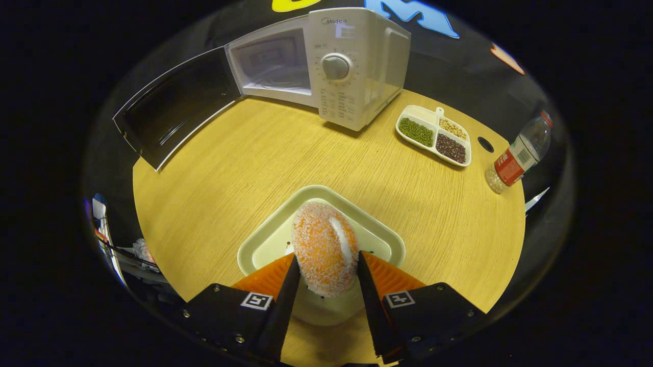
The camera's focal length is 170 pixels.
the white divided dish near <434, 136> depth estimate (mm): 230
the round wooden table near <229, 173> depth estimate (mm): 231
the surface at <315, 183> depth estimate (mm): 214
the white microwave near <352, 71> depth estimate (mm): 146
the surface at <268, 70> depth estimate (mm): 313
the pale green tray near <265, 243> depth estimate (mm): 177
